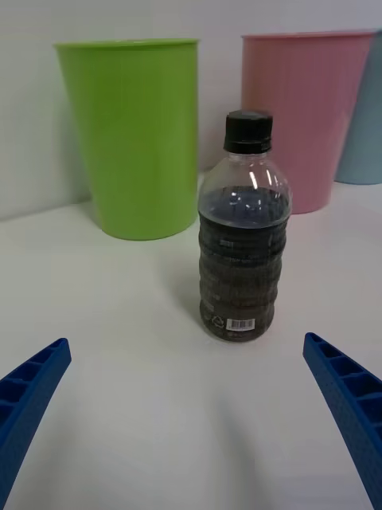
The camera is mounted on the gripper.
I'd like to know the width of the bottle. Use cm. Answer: About 6.3 cm
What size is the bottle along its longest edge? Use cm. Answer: About 18.2 cm
